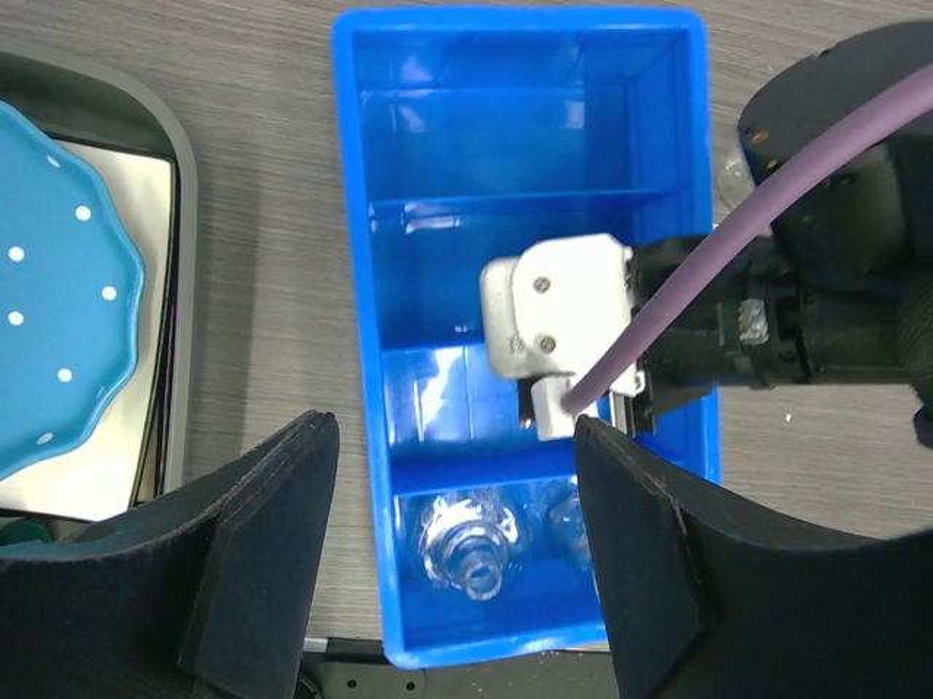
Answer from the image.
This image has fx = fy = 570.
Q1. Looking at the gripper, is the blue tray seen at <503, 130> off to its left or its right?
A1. right

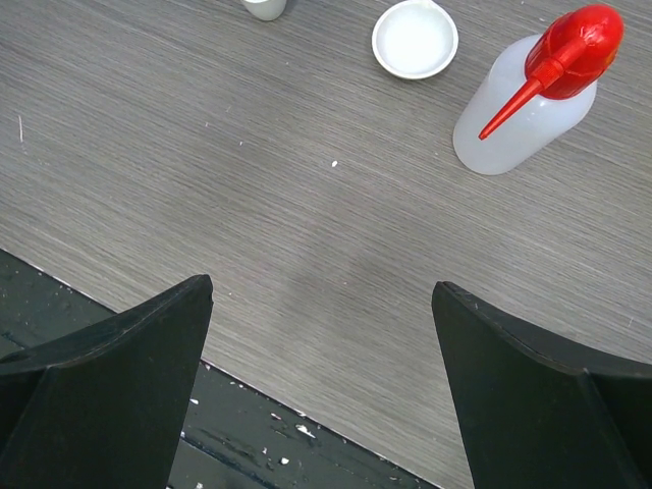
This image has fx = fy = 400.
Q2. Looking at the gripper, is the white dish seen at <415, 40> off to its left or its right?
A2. right

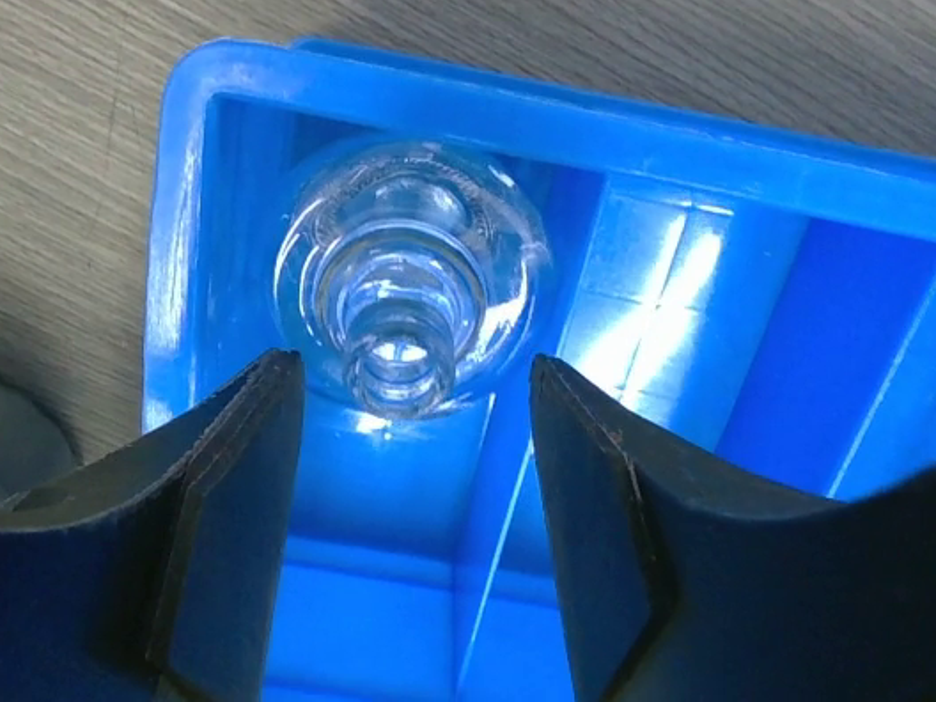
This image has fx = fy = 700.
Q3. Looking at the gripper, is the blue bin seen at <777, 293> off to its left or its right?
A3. right

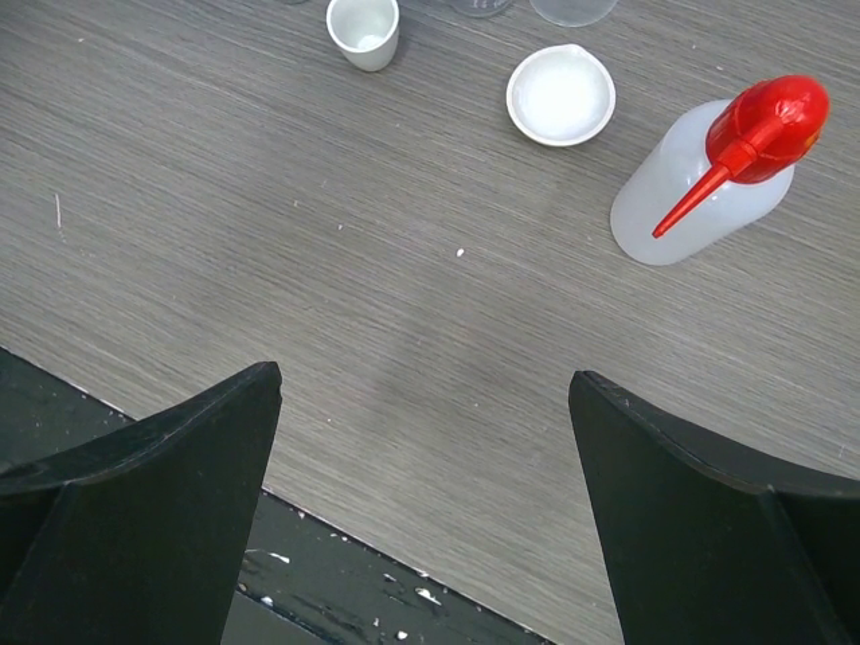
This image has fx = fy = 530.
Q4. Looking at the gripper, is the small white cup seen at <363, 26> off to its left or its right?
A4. left

